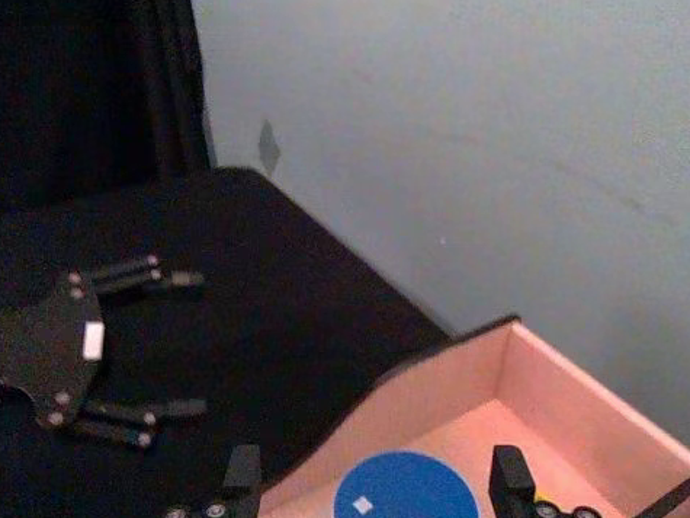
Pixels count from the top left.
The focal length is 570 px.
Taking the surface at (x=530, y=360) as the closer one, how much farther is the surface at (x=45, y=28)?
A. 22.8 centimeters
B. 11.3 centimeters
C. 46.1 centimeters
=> C
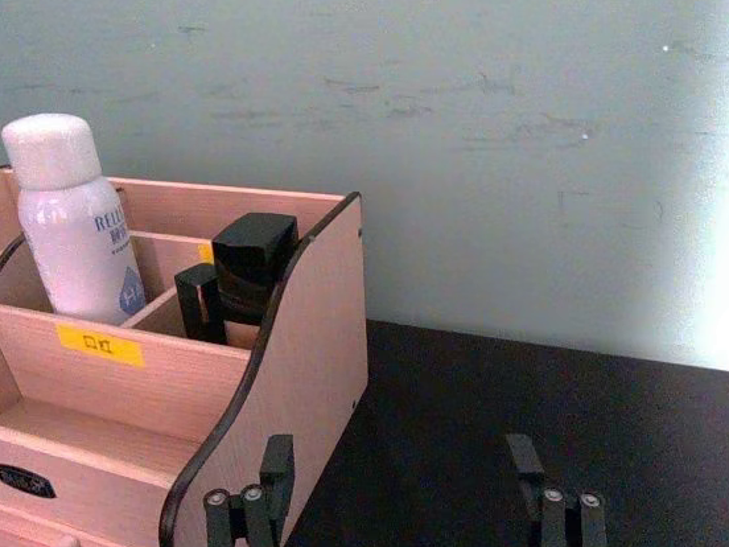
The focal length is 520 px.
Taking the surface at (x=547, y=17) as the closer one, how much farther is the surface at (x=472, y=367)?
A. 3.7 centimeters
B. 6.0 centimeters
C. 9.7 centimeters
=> B
